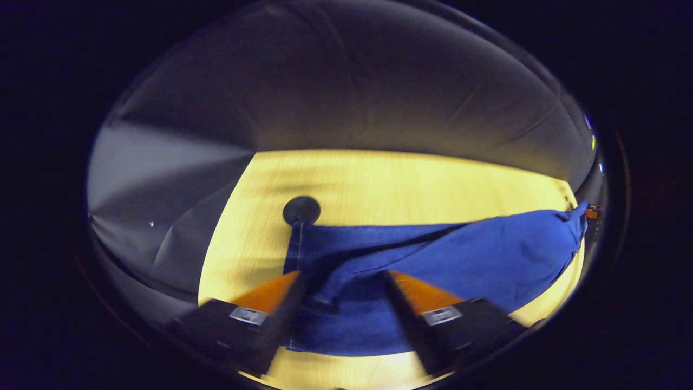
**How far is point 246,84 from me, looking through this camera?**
13.1 cm

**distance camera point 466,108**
14.7 cm

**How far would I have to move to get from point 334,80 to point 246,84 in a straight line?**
10.3 cm

